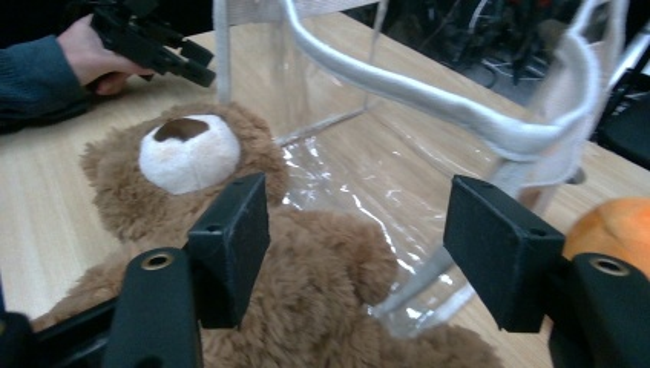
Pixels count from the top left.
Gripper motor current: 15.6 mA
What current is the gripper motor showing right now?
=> 15.6 mA
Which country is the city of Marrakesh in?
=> Morocco
Determine whether point column 290, row 190 or the spot at column 613, row 226 is closer to the camera. Tell me briefly.
=> The spot at column 613, row 226 is the nearer one.
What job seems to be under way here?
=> Picking up or packing a stuffed toy
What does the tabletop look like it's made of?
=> Pale wood or wood laminate
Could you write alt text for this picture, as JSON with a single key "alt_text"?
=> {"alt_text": "A fluffy brown teddy bear lies on a table beside a clear plastic bag with white trim, seen between two black gripper jaws."}
